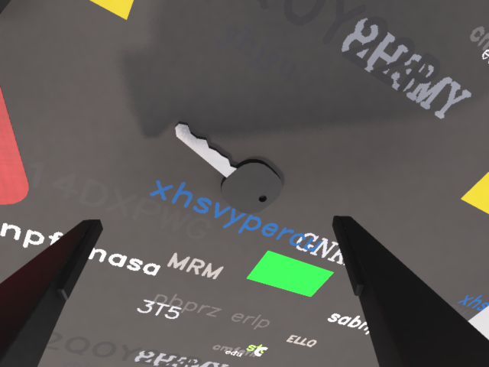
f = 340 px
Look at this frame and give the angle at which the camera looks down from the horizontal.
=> About 56°
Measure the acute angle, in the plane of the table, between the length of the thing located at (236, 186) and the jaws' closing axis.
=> About 48°
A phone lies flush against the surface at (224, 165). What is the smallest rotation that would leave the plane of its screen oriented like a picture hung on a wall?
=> About 89°
